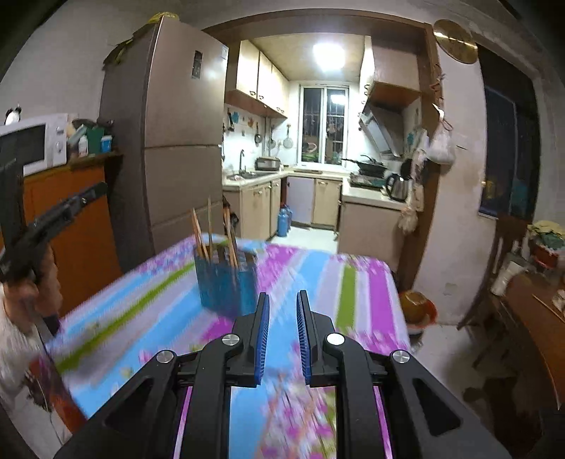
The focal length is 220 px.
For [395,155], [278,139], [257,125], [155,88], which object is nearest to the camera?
[155,88]

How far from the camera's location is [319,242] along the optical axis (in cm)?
274.3

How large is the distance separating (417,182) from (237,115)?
2.24 m

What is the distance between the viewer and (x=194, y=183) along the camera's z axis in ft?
3.48

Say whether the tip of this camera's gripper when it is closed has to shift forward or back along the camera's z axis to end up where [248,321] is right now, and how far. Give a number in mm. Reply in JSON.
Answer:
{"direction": "back", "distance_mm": 32}

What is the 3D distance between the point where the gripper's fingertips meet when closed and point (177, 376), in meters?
0.08

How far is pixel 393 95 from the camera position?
1.29 meters

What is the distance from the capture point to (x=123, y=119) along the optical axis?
0.72 m

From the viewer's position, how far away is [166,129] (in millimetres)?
786

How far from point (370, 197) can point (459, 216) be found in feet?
2.27

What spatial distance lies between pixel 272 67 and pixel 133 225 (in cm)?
251.7

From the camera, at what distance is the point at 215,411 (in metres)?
0.05

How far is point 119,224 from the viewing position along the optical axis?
94.6 centimetres

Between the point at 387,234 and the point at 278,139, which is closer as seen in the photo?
the point at 387,234

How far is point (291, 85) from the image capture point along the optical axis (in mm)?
2857

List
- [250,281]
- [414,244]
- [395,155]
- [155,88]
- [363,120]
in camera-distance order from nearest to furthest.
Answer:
[250,281] < [155,88] < [414,244] < [395,155] < [363,120]

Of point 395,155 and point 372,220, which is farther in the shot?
point 395,155

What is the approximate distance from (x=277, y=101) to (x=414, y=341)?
3.02m

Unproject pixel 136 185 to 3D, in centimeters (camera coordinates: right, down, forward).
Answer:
(-65.2, -24.9, 80.2)

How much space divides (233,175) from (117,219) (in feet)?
4.97

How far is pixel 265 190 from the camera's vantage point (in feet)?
7.33

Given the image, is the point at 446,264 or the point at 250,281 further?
the point at 446,264

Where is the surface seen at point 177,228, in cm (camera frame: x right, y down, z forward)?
(-52.0, -5.9, 100.6)

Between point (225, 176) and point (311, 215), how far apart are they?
141.3 centimetres

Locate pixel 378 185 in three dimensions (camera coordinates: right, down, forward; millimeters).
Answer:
(915, -522, 1859)

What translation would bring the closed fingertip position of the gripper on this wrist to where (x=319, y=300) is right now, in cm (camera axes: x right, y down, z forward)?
(9.1, 10.9, 38.3)

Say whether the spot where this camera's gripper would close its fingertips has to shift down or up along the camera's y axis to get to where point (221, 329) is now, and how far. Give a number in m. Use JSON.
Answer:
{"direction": "down", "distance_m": 0.145}
